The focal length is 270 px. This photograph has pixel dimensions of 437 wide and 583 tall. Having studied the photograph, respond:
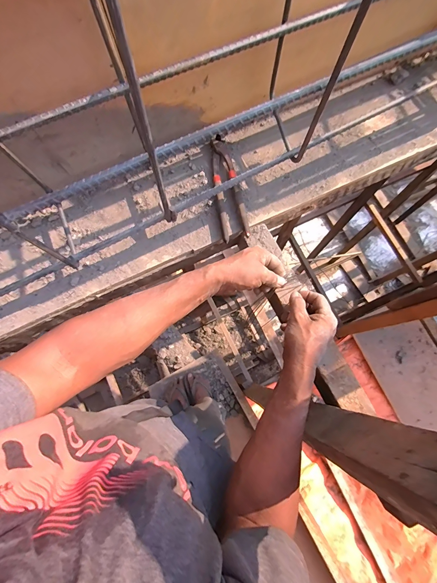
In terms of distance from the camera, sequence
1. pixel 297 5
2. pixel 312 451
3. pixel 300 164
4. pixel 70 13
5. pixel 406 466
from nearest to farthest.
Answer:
1. pixel 406 466
2. pixel 70 13
3. pixel 297 5
4. pixel 300 164
5. pixel 312 451

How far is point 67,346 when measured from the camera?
0.314 meters

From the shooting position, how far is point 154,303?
0.362 metres

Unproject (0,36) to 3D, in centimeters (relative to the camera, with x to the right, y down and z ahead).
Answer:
(-23.4, -27.4, 29.2)

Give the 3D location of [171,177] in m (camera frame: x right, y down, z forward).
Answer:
(-0.091, -0.220, 0.525)

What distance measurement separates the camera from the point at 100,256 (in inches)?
19.23

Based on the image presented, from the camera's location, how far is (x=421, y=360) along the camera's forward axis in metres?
1.420

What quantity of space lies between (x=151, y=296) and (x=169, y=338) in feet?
3.879

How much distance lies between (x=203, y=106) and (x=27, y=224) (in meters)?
0.385

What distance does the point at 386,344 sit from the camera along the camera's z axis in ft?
4.776

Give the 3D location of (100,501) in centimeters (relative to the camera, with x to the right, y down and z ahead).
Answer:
(-9.9, 17.7, 23.0)

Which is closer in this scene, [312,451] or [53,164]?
[53,164]

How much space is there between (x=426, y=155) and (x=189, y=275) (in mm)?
571

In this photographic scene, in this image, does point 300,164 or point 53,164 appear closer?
point 53,164

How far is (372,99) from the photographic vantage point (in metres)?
0.559

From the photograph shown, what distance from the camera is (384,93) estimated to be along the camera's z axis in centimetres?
55.8

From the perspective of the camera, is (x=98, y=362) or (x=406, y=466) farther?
(x=98, y=362)

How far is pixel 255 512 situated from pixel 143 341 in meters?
0.258

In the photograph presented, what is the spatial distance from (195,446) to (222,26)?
624mm

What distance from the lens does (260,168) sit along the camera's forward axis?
447mm

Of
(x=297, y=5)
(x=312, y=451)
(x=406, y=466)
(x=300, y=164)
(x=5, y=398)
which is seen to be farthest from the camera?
(x=312, y=451)

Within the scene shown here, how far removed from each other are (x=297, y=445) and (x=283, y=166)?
478 mm

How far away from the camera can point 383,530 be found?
49.21 inches
